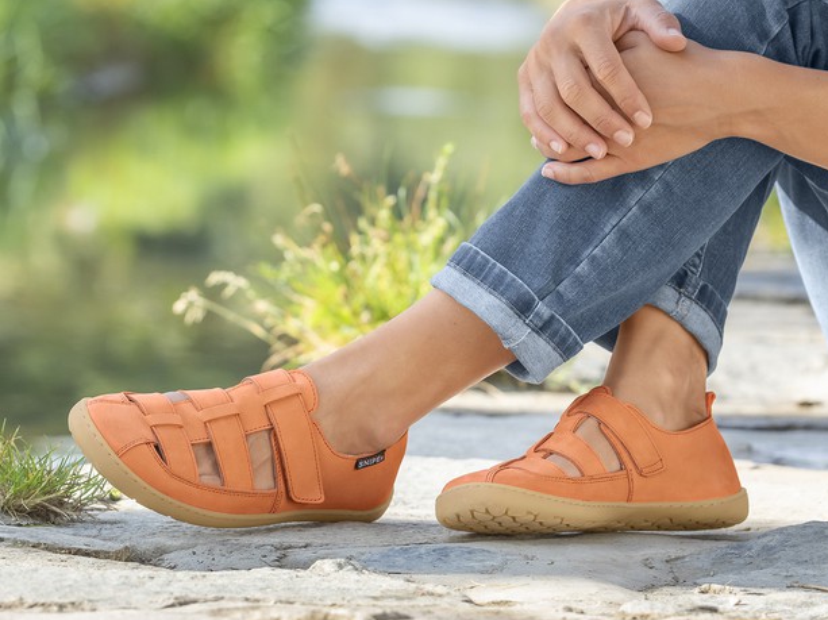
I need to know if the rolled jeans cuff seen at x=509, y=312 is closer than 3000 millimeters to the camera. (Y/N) Y
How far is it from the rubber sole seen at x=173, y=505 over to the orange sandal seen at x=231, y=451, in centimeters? It comes to 6 centimeters.
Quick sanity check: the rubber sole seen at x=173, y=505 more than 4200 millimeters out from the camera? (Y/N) N
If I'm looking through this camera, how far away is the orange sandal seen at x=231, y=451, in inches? Around 71 inches.
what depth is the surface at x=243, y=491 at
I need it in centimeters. Approximately 180 centimeters.
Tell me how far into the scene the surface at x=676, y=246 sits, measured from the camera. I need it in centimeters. 177 centimeters or so.
